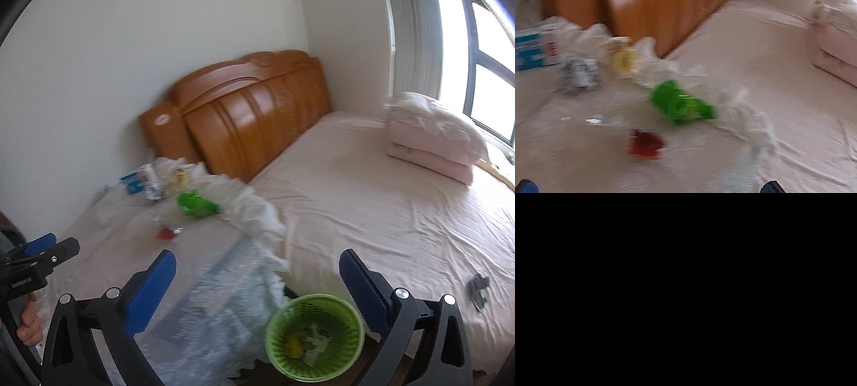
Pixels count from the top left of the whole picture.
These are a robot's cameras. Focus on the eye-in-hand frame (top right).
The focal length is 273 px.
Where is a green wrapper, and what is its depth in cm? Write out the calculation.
Location: (681, 103)
Edges: (671, 122), (690, 94)
Span in pixels = √((690 − 671)² + (122 − 94)²) = 34 px
True span ≈ 4.7 cm
Depth = focal length × true span / span in pixels = 273 × 4.7 / 34 = 37.7 cm
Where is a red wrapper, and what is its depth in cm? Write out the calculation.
Location: (645, 145)
Edges: (629, 141), (662, 148)
Span in pixels = √((662 − 629)² + (148 − 141)²) = 34 px
True span ≈ 4.3 cm
Depth = focal length × true span / span in pixels = 273 × 4.3 / 34 = 34.5 cm
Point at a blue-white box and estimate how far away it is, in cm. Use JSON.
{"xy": [530, 48], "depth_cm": 43.2}
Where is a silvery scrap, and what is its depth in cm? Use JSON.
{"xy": [580, 77], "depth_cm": 38.8}
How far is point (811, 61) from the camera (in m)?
1.159
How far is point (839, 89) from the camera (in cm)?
103.9
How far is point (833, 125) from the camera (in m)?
0.871
